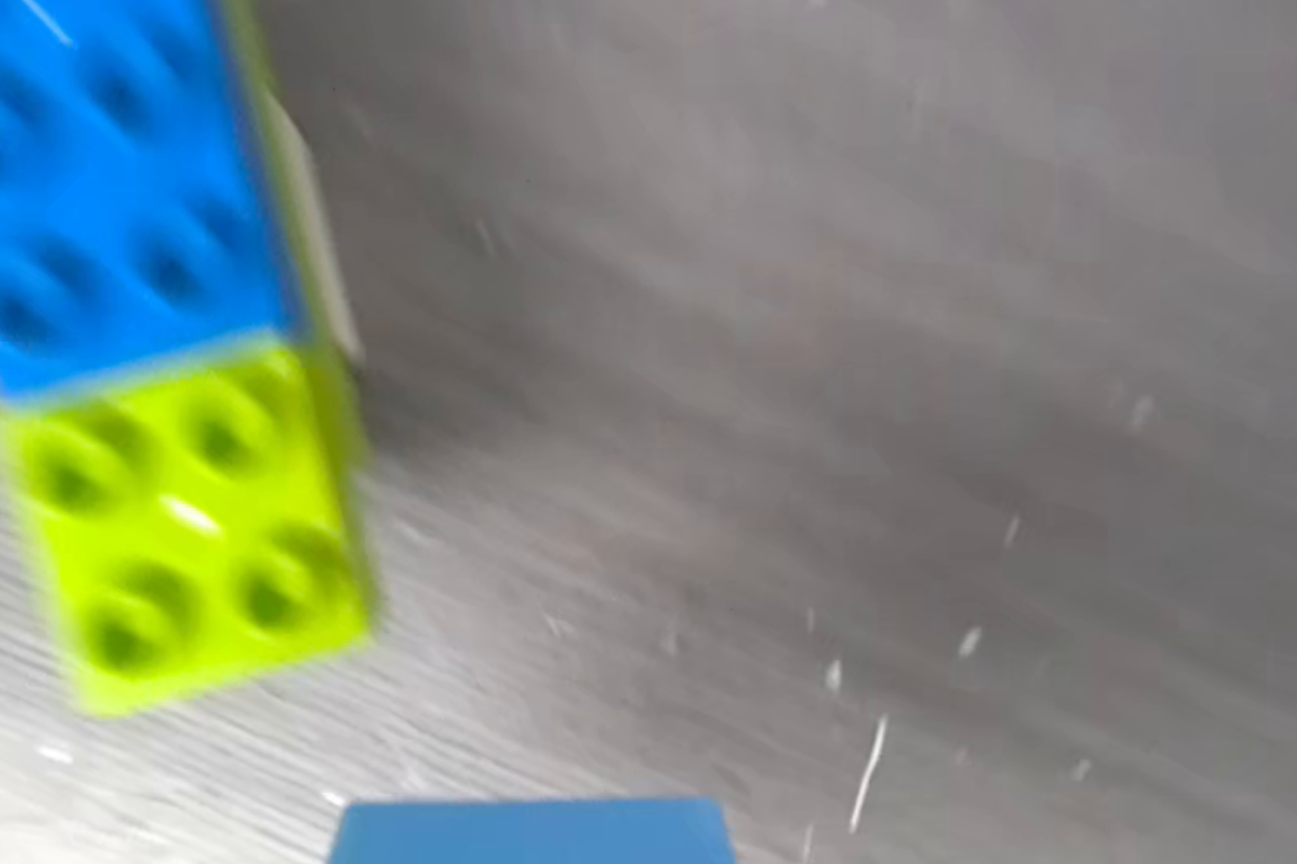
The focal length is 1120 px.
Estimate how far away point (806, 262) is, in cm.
16.8
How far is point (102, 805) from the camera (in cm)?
17.8
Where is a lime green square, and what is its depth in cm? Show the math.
Position in the image: (204, 577)
Edges: (36, 570), (344, 491)
Apparent span = √((344 − 36)² + (570 − 491)²) = 318 px
True span ≈ 3.2 cm
Depth = focal length × true span ÷ apparent span = 1120 × 3.2 ÷ 318 = 11.3 cm
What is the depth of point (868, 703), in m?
0.174
